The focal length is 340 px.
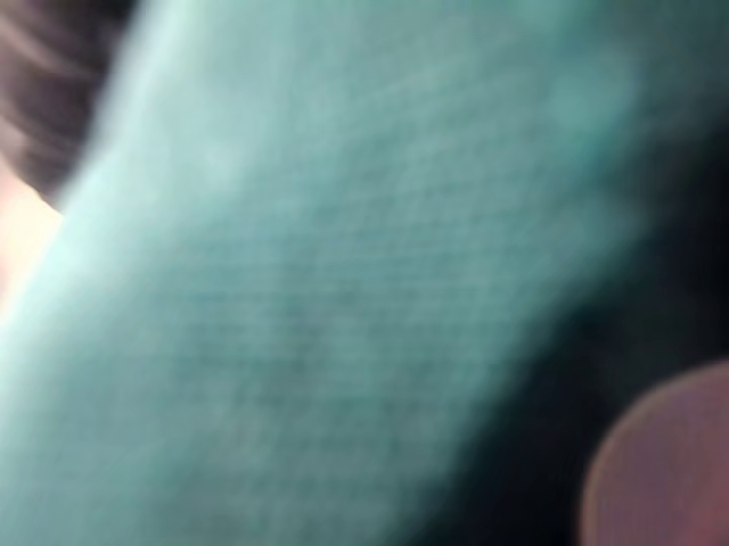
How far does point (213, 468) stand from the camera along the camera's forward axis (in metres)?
0.06

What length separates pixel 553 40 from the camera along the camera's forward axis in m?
0.06

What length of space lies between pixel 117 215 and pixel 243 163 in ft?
0.08

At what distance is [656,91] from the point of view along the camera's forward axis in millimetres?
60

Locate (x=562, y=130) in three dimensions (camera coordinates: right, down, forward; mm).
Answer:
(37, -28, 61)

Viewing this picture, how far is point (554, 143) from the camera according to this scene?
0.06 metres

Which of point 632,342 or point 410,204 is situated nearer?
point 632,342

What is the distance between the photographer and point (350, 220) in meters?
0.06

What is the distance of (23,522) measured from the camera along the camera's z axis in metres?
0.06

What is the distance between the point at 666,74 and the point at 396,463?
80 mm

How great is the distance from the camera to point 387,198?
0.06 m

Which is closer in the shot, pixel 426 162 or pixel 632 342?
pixel 632 342

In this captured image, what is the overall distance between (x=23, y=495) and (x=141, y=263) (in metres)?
0.06

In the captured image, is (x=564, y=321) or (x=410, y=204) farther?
(x=410, y=204)

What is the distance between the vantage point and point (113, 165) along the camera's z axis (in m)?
0.05

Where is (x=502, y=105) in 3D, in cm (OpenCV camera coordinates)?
(2.6, -3.2, 6.1)

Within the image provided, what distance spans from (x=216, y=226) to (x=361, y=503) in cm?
4.0

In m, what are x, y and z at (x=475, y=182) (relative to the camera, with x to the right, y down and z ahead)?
(0.022, -0.019, 0.062)

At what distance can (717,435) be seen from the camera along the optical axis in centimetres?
2.4

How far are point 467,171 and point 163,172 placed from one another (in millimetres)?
50
